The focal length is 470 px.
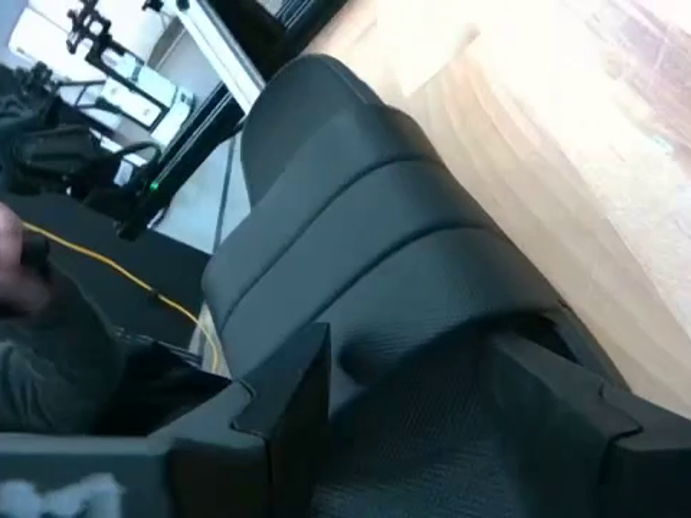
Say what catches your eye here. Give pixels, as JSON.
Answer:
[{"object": "footbed", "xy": [426, 419]}, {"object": "ribbed strap", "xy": [341, 203]}]

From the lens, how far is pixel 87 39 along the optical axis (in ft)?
11.510

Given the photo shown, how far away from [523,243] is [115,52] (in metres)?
4.287

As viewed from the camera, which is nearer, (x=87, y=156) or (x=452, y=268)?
(x=452, y=268)

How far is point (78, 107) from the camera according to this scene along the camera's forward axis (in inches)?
138.08

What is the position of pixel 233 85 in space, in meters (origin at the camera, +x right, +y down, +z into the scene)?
(-0.079, -0.124, 0.333)

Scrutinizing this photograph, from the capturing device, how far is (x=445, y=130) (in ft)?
0.649

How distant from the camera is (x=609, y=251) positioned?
0.123m

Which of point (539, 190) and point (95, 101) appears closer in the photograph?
point (539, 190)

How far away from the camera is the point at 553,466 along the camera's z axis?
0.070 metres

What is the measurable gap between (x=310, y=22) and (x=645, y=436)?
0.383m

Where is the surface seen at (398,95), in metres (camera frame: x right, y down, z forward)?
(0.027, -0.085, 0.239)

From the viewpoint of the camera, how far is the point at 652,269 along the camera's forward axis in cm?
11.2

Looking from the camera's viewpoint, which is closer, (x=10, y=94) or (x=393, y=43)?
(x=393, y=43)

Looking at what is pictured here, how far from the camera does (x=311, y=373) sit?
81 mm

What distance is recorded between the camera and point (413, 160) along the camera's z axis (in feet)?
0.449

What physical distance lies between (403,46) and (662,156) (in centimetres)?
17.1

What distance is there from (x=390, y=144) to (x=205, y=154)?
14.09 inches
